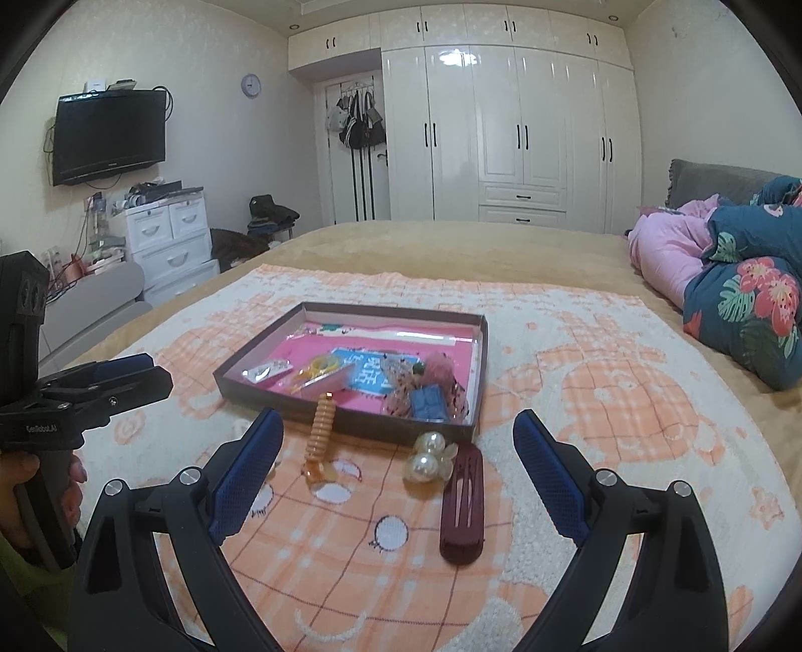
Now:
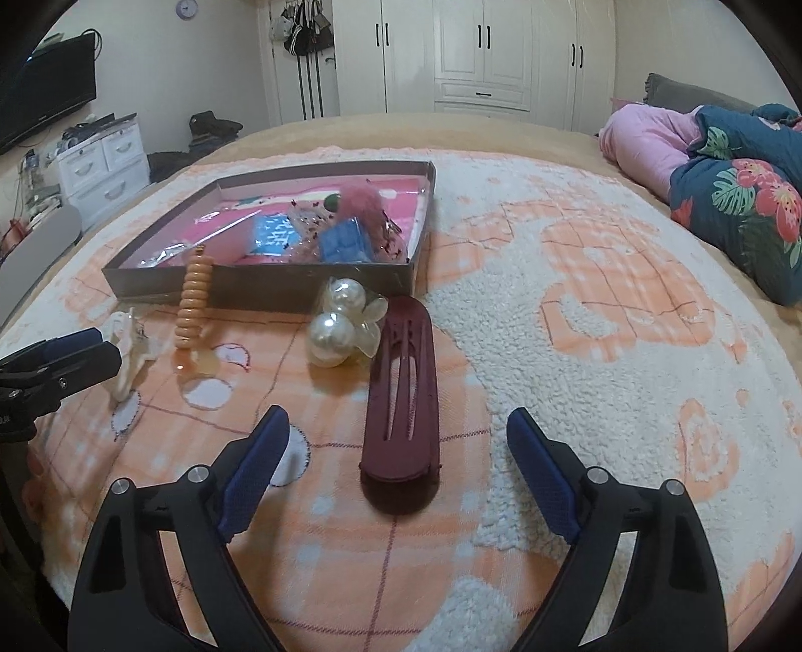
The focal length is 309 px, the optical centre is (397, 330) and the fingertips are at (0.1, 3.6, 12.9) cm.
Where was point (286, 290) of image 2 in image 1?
[387, 430]
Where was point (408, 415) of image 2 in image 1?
[467, 512]
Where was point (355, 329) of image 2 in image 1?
[439, 463]
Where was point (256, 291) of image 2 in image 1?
[365, 427]
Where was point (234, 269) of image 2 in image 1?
[349, 411]
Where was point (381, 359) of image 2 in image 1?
[452, 480]
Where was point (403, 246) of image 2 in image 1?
[465, 401]
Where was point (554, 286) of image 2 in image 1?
[565, 428]
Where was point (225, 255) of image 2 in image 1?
[330, 388]
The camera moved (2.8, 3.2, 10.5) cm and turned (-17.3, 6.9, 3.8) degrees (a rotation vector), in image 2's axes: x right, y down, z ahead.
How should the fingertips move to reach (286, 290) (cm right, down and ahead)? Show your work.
Match in image 1: (387, 430)
Lens distortion: too large to triangulate
Depth by eye ~ 17.6 cm
Right of the camera ~ -6.7 cm
Down from the camera ~ -2.4 cm
From the fingertips = (right, down, depth) - fingertips = (-6.7, -2.4, 17.6) - (0.1, 3.6, 12.9) = (-6.8, -6.0, 4.7) cm
Between the fingers? no
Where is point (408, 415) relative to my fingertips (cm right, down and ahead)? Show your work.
Match in image 1: (467, 512)
Lens distortion: too large to triangulate
Depth by eye ~ 12.5 cm
Right of the camera ~ 0.5 cm
Down from the camera ~ 3.6 cm
From the fingertips = (right, down, depth) - fingertips = (0.5, 3.6, 12.5) - (0.1, 3.6, 12.9) = (0.4, 0.0, -0.4) cm
Between the fingers? yes
